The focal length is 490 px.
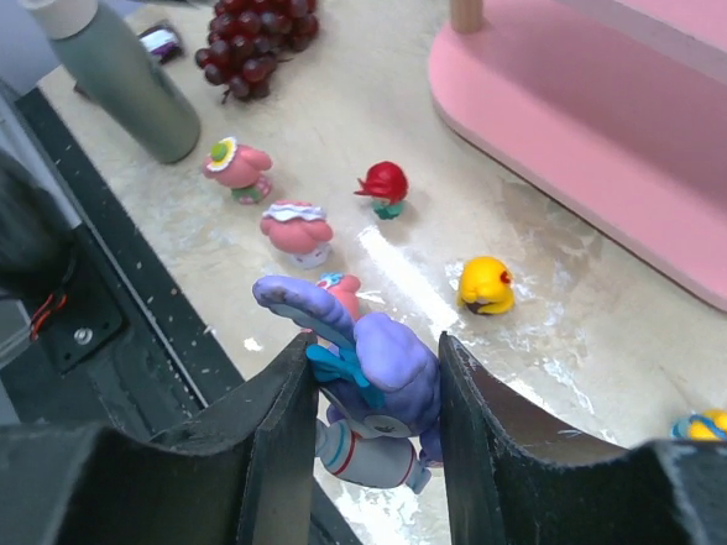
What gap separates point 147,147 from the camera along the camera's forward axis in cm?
46.9

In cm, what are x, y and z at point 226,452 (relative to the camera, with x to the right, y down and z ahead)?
(-1.7, 2.2, 5.9)

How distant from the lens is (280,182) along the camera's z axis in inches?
17.97

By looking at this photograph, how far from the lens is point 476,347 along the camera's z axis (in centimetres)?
36.0

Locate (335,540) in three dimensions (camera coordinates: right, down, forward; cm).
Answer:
(-1.9, 18.7, 33.3)

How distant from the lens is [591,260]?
36.7 cm

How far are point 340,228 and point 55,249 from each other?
246mm

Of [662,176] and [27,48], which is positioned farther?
[27,48]

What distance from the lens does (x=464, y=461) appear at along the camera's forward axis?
0.096 m

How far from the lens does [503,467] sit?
65mm

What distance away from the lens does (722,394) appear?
12.30 inches

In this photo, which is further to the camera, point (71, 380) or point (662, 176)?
point (71, 380)

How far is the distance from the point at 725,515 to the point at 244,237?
0.435 m

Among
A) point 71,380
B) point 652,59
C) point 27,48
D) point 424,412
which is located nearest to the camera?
point 424,412

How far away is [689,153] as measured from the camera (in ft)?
1.151

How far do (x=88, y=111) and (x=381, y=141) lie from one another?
337mm

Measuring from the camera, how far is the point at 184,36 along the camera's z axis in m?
0.560

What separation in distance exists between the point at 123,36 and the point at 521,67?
328mm

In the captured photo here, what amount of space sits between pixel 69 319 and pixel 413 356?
413 millimetres

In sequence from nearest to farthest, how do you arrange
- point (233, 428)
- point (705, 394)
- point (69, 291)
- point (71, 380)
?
point (233, 428) < point (705, 394) < point (71, 380) < point (69, 291)

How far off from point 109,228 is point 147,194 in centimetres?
5.0

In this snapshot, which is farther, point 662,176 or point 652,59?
point 652,59

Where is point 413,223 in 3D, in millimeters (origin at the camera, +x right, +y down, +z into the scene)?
(43, -41, 411)
